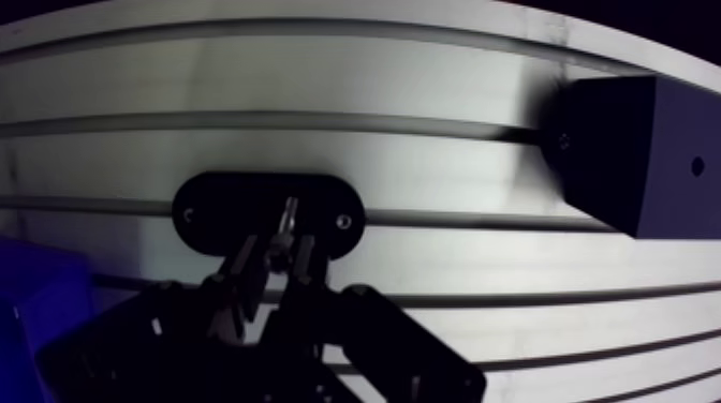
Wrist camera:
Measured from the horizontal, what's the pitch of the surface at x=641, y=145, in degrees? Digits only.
84
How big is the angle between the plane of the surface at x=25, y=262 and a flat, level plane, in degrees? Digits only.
87
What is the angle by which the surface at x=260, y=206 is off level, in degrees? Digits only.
3
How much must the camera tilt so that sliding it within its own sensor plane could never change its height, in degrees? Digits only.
13
